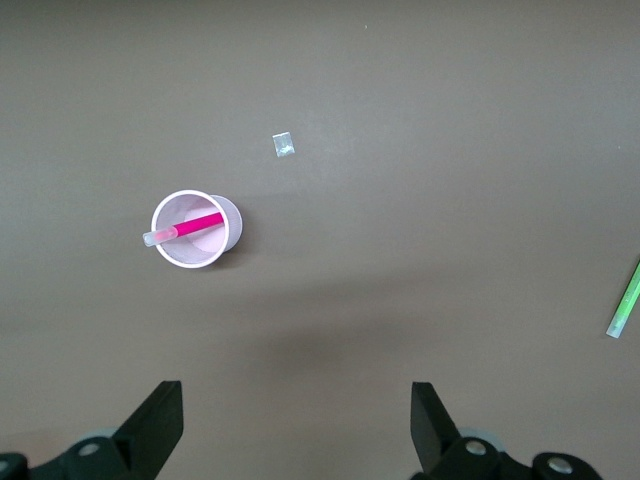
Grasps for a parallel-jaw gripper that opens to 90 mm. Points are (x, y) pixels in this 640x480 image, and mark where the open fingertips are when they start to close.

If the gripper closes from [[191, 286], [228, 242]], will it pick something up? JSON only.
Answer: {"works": false, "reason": "finger_hits_object"}

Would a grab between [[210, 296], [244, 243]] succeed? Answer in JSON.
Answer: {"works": false, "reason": "slips"}

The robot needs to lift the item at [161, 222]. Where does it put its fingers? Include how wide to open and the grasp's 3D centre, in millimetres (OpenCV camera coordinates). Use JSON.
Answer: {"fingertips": [[146, 204], [206, 234]], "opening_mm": 80, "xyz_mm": [-175, -30, 462]}

